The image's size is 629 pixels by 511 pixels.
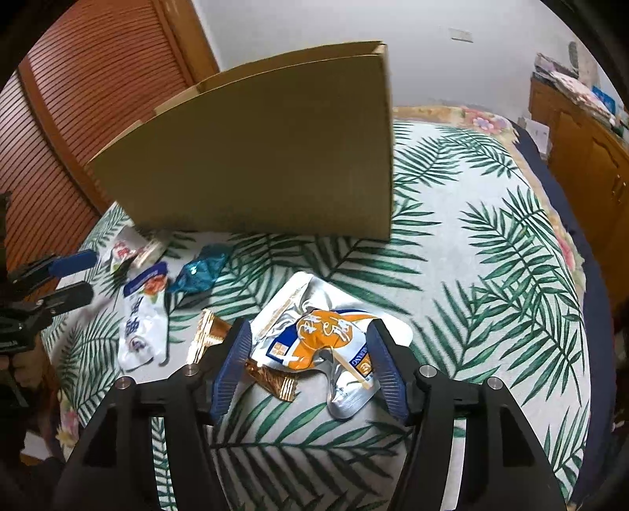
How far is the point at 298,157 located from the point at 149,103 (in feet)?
3.416

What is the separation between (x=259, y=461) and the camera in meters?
0.096

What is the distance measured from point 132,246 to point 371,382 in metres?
0.291

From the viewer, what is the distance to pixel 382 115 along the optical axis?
93mm

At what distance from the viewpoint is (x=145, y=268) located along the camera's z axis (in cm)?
20.4

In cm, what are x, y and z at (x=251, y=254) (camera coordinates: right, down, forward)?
(-4.5, -0.5, 19.0)

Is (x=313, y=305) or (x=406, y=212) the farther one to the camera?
(x=406, y=212)

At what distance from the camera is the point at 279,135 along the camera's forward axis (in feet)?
0.379

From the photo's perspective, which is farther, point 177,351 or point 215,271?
point 215,271

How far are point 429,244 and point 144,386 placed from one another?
181 mm

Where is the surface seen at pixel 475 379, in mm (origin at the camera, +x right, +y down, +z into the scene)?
(91, 65, 96)

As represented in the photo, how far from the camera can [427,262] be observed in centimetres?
14.8

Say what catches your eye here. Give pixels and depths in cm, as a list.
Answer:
- orange-and-silver pouch [326,338]: 11.9 cm
- gold wrapper [212,330]: 13.5 cm
- box [256,157]: 13.2 cm

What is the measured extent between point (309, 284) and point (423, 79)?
195.0 centimetres

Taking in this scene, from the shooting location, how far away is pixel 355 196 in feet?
0.459

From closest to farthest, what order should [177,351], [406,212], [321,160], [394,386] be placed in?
[394,386] < [321,160] < [177,351] < [406,212]

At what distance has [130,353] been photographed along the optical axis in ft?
0.480

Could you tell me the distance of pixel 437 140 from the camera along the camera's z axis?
240 millimetres
